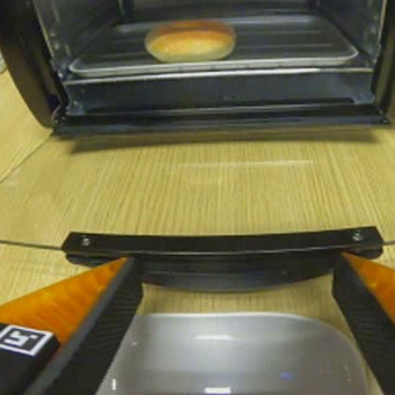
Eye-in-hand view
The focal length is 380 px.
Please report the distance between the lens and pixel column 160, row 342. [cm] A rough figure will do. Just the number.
18

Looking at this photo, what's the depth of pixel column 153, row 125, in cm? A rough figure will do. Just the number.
30

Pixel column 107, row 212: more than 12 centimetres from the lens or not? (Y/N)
Y

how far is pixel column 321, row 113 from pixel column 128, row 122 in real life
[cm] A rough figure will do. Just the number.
16

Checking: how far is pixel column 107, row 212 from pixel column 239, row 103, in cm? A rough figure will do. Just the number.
15

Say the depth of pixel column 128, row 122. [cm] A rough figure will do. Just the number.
31

